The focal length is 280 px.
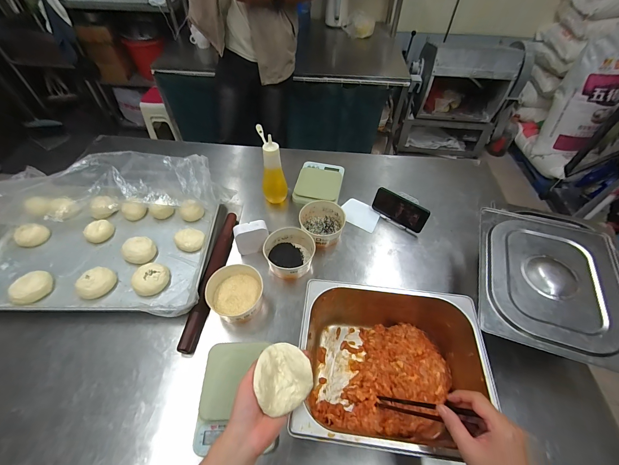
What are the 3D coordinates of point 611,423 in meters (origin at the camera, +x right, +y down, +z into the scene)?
(0.599, 0.378, 0.560)

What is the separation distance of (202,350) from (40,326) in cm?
38.6

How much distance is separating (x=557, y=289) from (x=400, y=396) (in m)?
0.382

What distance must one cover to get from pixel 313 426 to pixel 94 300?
0.610 m

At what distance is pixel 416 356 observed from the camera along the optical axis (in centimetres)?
58.6

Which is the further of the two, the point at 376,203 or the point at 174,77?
the point at 174,77

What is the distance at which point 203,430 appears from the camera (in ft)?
1.717

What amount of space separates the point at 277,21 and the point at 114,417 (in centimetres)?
163.3

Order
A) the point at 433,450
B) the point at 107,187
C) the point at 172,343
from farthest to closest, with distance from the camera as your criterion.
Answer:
1. the point at 107,187
2. the point at 172,343
3. the point at 433,450

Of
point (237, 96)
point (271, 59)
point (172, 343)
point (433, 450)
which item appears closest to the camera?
point (433, 450)

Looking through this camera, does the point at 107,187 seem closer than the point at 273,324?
No

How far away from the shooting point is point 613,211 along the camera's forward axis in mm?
2025

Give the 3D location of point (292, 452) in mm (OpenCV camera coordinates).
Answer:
(-31, 406, 522)

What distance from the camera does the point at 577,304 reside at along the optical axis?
54.5cm

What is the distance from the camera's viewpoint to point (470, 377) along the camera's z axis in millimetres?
498

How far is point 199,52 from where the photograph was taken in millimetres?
2023

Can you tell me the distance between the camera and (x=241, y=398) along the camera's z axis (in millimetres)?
391

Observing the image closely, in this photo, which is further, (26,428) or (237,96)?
(237,96)

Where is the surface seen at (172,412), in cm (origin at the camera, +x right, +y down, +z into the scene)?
(-27.6, 36.4, 57.1)

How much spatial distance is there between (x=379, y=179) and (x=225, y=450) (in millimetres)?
914

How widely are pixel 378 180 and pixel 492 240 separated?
0.481 m

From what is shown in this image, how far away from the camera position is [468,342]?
1.711 feet

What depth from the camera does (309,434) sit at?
41.7 cm
